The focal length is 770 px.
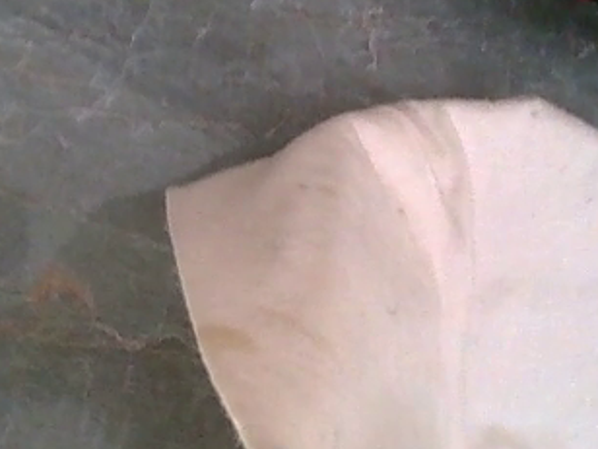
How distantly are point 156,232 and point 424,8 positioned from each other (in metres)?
0.130

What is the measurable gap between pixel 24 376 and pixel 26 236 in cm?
4.3

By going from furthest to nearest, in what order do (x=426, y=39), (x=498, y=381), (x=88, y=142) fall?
(x=426, y=39), (x=498, y=381), (x=88, y=142)

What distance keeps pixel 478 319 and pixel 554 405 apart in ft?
0.160

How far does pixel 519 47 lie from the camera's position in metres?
0.303

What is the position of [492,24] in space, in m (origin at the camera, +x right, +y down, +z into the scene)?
(0.074, -0.077, 0.298)

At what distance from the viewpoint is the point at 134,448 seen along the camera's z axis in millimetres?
244

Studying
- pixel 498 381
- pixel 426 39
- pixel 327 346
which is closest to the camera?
pixel 327 346

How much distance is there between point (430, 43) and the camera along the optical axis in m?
0.287

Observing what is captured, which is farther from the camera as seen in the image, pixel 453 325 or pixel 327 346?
pixel 453 325

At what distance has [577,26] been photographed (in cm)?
31.4

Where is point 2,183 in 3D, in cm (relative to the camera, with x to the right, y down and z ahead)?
(-9.0, -1.2, 22.8)

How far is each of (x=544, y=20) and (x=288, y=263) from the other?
168 mm

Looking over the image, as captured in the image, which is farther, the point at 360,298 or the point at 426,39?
the point at 426,39

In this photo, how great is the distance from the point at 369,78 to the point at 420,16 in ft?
0.106

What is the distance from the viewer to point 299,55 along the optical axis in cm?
26.7

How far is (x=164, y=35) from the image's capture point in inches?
9.76

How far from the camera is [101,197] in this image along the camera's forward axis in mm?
240

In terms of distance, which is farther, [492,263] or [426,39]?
[426,39]

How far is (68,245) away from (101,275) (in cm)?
1.4

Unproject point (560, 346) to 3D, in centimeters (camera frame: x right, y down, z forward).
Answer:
(9.2, 4.3, 27.2)

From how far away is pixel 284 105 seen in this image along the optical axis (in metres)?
0.264

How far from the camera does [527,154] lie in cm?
26.0
